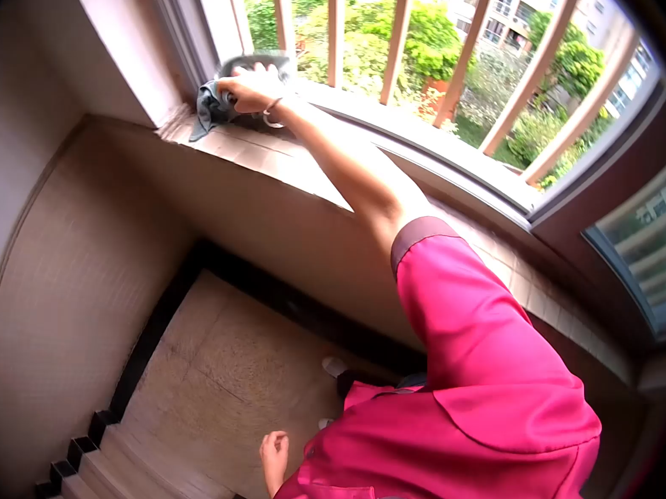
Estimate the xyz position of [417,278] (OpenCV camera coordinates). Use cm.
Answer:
(6.3, 2.1, 18.7)

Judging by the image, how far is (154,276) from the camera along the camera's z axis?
1.105 m

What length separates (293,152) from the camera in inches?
15.88

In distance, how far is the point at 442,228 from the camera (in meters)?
0.204

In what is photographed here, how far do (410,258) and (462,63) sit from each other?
14.57 inches

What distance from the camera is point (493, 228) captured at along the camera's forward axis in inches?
14.36

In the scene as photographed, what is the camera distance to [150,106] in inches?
13.38

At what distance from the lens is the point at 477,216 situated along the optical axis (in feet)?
1.205

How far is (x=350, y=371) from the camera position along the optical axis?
1.158 m

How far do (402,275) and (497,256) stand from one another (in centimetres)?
27.4

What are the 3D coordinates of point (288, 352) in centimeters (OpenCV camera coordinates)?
(-21.1, 50.6, 119.2)

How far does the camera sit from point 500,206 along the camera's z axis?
350 millimetres

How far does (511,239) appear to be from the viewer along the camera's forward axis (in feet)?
1.169

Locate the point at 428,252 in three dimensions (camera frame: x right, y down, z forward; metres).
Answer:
(0.073, 0.002, 0.188)

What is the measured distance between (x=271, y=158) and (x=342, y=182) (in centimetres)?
18.4
